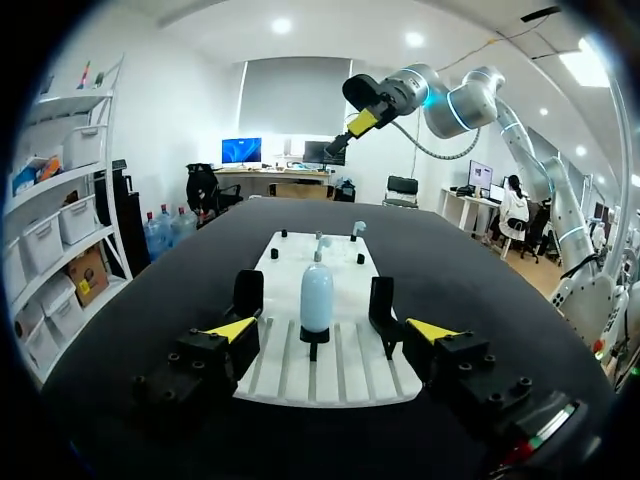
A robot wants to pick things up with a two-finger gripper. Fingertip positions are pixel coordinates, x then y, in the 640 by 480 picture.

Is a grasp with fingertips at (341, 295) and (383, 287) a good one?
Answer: No

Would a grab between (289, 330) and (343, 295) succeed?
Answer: Yes

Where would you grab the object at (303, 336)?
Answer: [[271, 324], [354, 297]]

